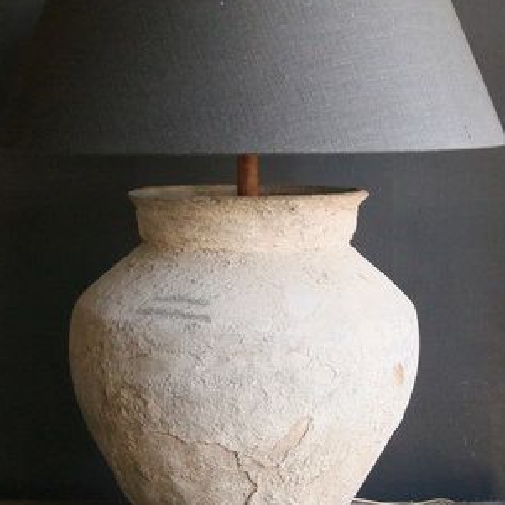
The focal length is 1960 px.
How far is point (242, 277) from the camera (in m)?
1.742
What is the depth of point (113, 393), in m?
1.759
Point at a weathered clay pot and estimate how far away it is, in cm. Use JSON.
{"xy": [242, 368], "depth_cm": 170.2}
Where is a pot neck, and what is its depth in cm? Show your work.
Position in the image: (245, 218)
Edge pixels: (138, 217), (356, 218)
Size in the image = √((356 - 138)² + (218 - 217)²) = 218 px
True size ≈ 19.6 cm
Depth = focal length × true size / size in the image = 1960 × 19.6 / 218 = 176.2 cm
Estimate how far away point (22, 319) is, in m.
2.086
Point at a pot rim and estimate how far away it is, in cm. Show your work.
Position in the image: (244, 198)
Edge pixels: (128, 193), (368, 193)
Size in the image = 368 - 128 = 240 px
True size ≈ 23.2 cm
Depth = focal length × true size / size in the image = 1960 × 23.2 / 240 = 189.5 cm
